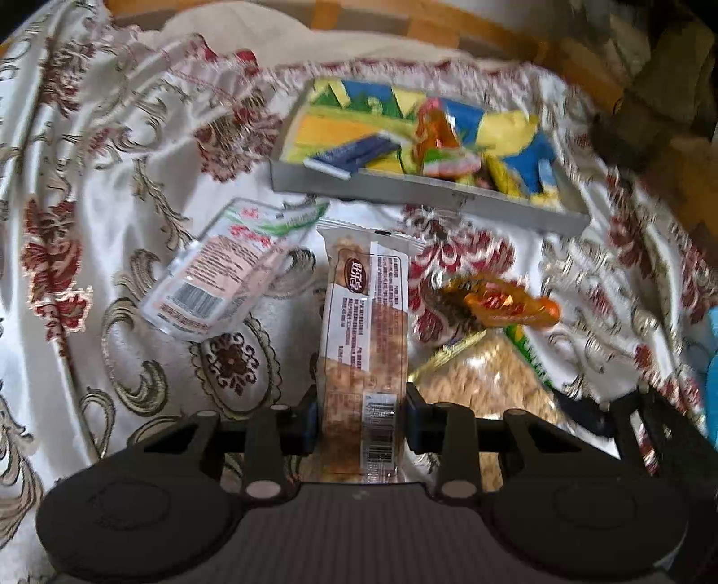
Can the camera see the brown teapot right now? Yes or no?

No.

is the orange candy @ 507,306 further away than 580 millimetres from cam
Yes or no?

No.

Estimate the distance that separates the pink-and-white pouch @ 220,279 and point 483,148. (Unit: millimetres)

390 millimetres or so.

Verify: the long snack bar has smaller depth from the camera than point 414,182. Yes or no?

Yes.

